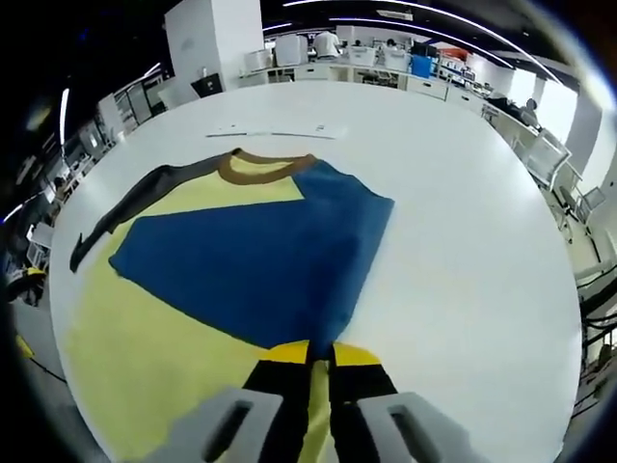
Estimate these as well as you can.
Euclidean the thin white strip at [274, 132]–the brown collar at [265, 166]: 12.2 centimetres
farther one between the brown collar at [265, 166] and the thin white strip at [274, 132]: The thin white strip
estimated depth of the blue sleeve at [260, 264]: 15.1 centimetres
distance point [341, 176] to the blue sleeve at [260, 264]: 13.0 centimetres
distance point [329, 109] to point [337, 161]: 24.3 centimetres
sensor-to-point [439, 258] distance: 15.4 centimetres
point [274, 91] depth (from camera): 57.4 centimetres
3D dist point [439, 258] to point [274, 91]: 76.9 centimetres
